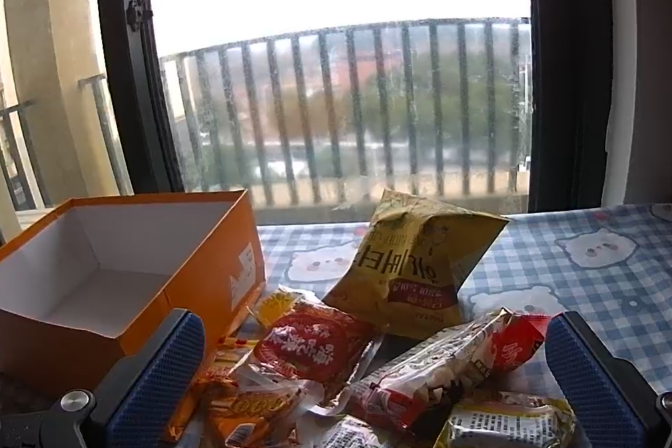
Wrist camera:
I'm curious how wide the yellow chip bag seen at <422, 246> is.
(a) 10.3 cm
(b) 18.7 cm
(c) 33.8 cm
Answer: a
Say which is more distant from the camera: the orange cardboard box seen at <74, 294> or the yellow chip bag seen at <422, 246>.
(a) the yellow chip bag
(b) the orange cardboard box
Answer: b
